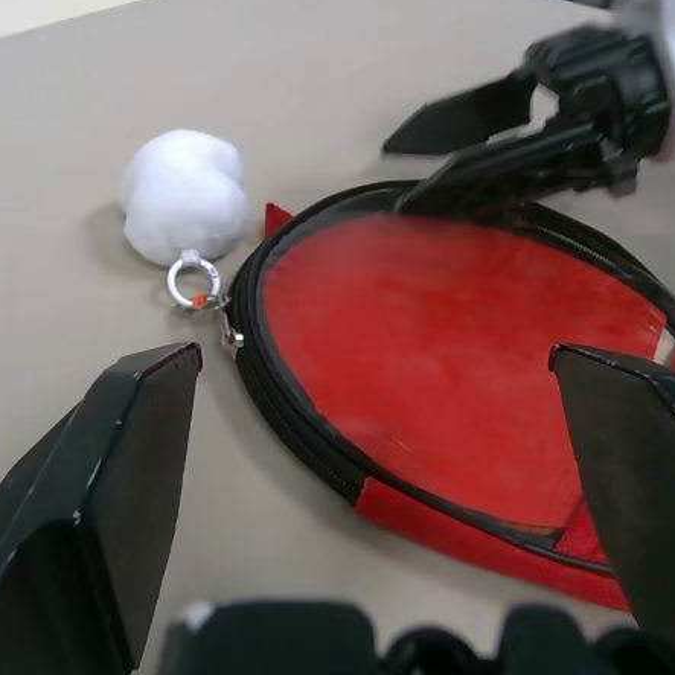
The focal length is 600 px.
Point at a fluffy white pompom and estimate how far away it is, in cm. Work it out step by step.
Pixel: (182, 195)
Edges: (122, 204), (242, 187)
Apparent size = √((242 − 122)² + (204 − 187)²) = 121 px
True size ≈ 5.1 cm
Distance = focal length × true size / apparent size = 600 × 5.1 / 121 = 25.3 cm
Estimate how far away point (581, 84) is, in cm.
23.3
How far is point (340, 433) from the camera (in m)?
0.185
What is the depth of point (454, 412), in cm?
20.2
